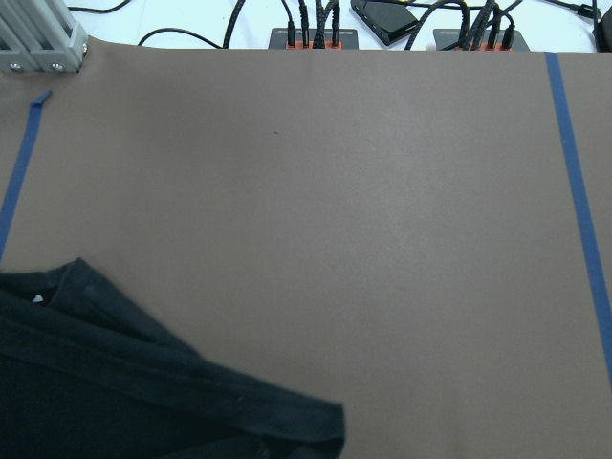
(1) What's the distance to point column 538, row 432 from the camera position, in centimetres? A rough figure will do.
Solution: 25
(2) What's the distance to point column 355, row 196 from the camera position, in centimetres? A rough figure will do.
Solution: 31
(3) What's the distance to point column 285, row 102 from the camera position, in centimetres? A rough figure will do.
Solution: 34
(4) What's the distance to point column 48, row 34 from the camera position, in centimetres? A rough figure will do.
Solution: 31
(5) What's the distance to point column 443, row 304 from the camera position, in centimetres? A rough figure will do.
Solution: 28
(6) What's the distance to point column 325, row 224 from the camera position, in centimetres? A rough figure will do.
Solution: 30
